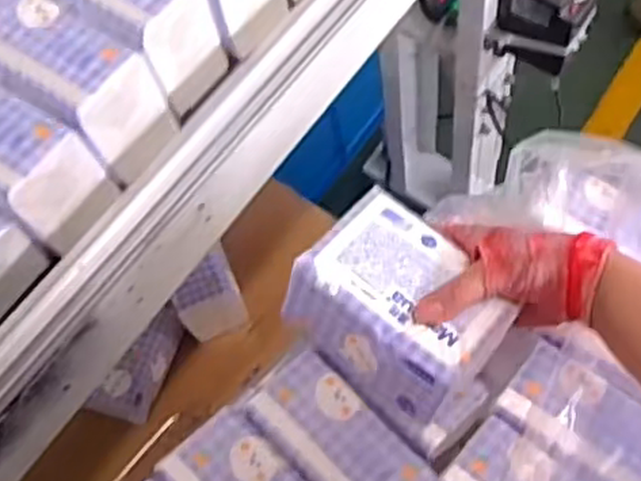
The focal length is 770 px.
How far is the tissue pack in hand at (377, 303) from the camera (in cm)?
49.0
